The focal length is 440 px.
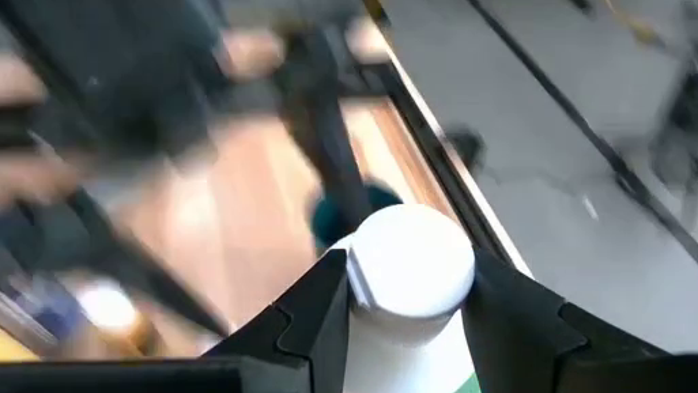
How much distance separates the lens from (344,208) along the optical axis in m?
0.205

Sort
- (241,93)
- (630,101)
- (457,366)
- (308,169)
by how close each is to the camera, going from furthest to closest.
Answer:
(630,101) → (308,169) → (241,93) → (457,366)

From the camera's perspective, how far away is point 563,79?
2.201 m

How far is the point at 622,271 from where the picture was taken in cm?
149.0

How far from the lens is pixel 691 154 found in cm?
147.8

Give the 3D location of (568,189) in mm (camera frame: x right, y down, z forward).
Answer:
(873, -27, 1712)

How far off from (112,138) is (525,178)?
5.769ft

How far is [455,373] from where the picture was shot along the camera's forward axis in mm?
104

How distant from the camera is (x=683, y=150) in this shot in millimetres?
1535

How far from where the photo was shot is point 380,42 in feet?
2.269

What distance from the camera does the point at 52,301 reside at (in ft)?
1.170

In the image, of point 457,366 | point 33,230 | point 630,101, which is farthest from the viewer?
point 630,101

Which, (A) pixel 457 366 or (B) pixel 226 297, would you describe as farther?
(B) pixel 226 297

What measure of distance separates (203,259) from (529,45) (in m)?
2.434

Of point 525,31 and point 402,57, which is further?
point 525,31

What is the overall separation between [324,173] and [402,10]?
2571mm

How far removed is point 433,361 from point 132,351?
0.303 meters

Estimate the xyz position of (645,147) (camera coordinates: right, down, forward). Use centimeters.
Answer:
(132.0, -21.8, 188.6)

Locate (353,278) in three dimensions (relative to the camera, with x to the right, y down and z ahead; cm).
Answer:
(0.1, 1.7, 9.2)

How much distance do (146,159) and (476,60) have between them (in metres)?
2.310

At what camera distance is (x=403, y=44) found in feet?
7.511

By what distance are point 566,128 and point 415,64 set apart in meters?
0.777

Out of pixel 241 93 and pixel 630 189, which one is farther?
pixel 630 189
